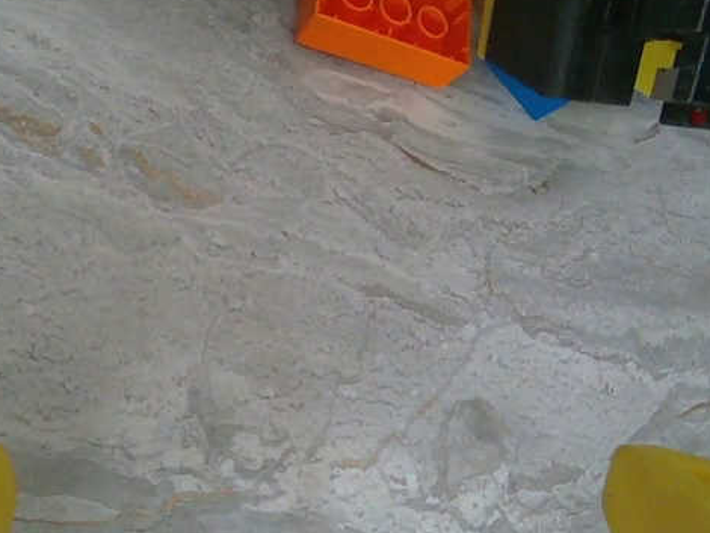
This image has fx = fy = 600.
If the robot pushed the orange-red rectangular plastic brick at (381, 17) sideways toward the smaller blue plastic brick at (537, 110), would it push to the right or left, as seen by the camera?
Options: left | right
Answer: right
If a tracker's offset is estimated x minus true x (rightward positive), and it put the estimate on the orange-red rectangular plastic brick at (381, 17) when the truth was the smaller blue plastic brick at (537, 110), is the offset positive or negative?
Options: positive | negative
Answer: negative
